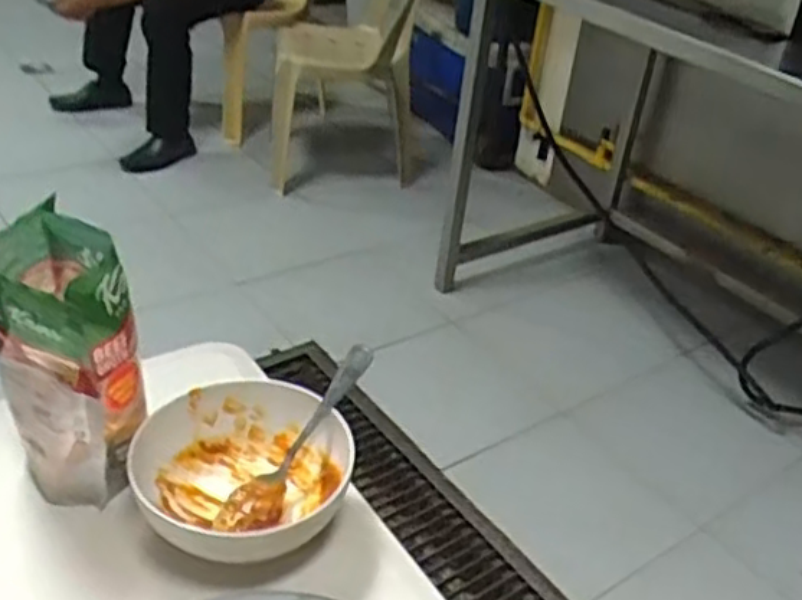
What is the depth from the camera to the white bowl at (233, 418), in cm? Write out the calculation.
Edge pixels: (127, 471), (352, 471)
True size parallel to the image plane ≈ 17.1 cm
Size in pixels = 352 - 127 = 225 px
Focal length ≈ 870 px
Depth = focal length · true size / size in pixels = 870 · 17.1 / 225 = 66.1 cm
